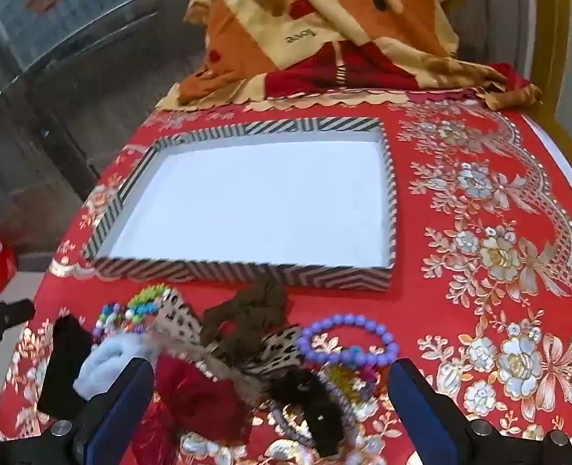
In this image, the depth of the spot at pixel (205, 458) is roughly 18.4 centimetres.
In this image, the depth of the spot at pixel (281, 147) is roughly 41.2 centimetres.
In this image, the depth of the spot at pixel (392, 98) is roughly 47.2 centimetres.
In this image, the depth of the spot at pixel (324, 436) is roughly 16.1 centimetres.
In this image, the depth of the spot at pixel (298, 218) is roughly 32.2 centimetres.
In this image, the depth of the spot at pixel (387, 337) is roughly 22.0 centimetres.
